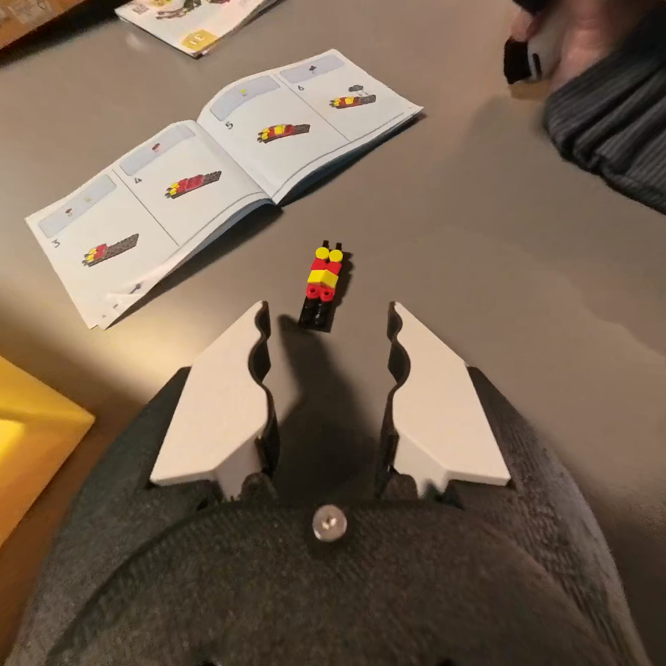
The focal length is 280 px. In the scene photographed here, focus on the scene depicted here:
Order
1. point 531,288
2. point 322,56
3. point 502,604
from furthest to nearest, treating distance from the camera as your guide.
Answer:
point 322,56
point 531,288
point 502,604

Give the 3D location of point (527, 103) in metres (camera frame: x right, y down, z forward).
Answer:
(0.148, -0.175, 0.213)

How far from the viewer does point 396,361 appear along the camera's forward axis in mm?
108

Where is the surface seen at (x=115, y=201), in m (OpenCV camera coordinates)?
(-0.142, -0.086, 0.182)

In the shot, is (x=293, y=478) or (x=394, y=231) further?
(x=394, y=231)

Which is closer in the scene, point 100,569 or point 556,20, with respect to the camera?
point 100,569

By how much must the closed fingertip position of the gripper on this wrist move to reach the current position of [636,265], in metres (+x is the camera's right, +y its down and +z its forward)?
(0.182, -0.025, 0.015)

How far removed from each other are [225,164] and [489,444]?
212 mm

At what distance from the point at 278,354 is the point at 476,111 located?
23.5 cm

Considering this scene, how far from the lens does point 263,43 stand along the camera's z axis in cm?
24.4

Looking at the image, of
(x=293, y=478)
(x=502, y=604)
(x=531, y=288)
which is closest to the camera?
(x=502, y=604)

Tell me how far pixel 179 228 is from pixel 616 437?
0.261 meters

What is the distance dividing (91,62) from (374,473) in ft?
1.278

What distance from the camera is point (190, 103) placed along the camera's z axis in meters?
0.221

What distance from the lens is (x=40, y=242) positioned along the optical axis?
7.05 inches

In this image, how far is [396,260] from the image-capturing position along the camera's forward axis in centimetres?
17.2

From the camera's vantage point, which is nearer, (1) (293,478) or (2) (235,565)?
(2) (235,565)

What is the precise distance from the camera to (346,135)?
198 mm

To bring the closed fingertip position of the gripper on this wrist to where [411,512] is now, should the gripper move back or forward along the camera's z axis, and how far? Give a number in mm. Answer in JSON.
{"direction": "back", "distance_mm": 100}

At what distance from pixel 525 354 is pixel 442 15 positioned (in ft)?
1.031

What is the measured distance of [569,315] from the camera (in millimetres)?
159

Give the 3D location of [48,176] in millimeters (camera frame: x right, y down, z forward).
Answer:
(-202, -111, 198)

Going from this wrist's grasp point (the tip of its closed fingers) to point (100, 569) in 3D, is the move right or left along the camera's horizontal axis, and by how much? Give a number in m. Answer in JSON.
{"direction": "left", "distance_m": 0.040}

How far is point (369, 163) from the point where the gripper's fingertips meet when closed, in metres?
0.117

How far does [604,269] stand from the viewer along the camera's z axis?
167 mm

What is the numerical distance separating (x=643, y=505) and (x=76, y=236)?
340 mm

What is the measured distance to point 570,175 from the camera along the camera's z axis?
0.625 feet
